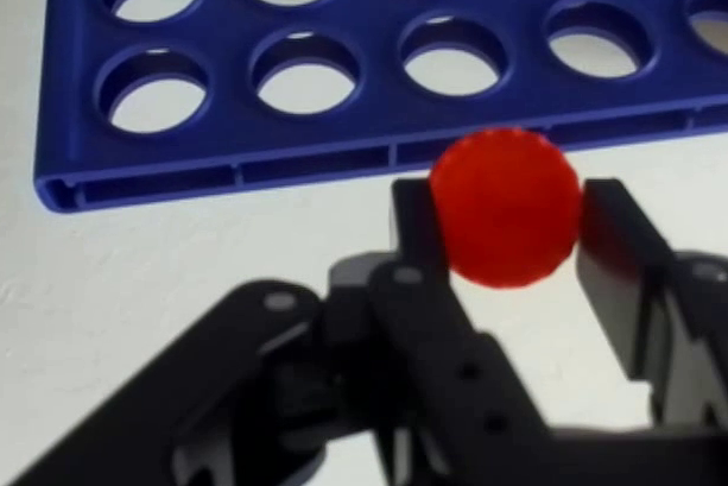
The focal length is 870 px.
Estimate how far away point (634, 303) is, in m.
0.136
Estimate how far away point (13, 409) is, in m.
0.308
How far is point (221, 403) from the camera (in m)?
0.099
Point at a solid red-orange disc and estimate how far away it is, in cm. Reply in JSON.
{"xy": [506, 189], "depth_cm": 16.1}
